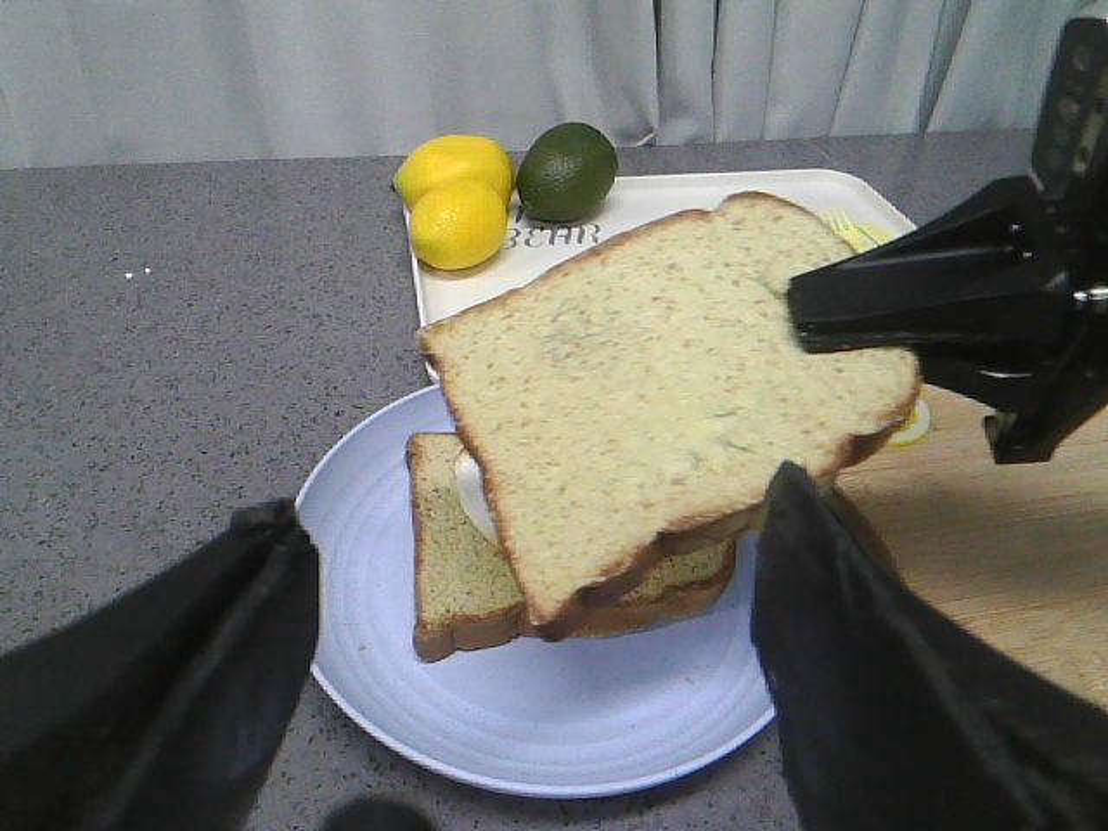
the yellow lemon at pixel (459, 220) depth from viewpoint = 54.9 cm.
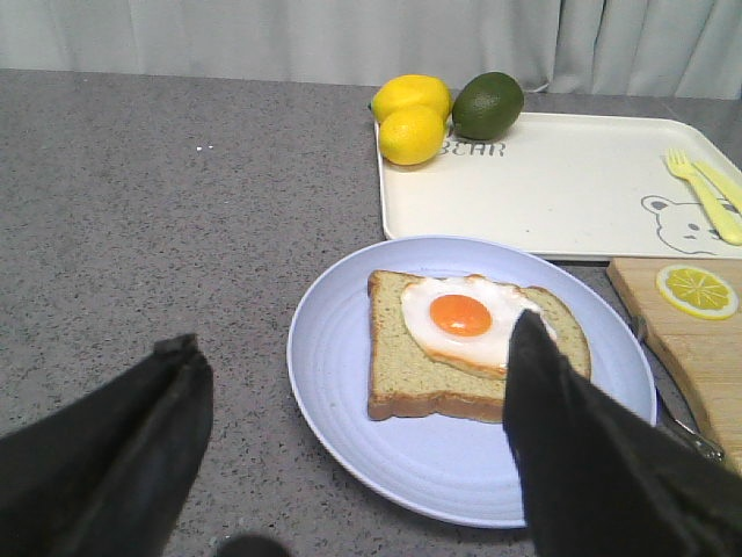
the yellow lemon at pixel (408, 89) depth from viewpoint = 59.0 cm.
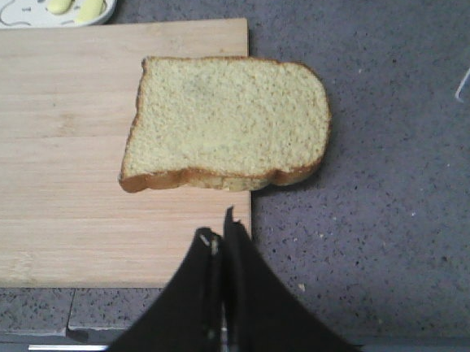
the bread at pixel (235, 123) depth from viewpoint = 27.9 cm.
